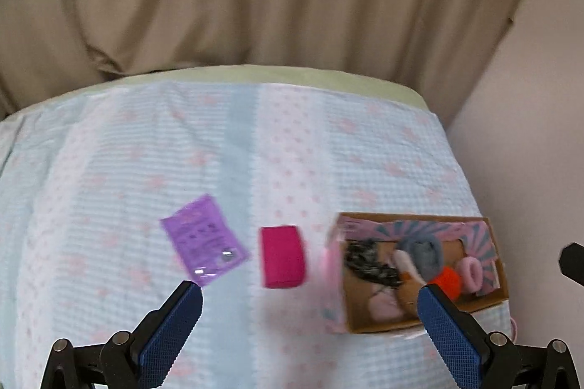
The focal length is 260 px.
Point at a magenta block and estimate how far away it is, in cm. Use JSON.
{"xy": [282, 263], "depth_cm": 40.4}
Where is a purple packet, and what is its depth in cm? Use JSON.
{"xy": [205, 240], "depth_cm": 43.6}
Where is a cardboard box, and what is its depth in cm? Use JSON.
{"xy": [492, 295], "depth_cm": 37.3}
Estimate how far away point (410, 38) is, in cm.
63.6
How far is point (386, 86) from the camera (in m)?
0.766
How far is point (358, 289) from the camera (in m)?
0.422
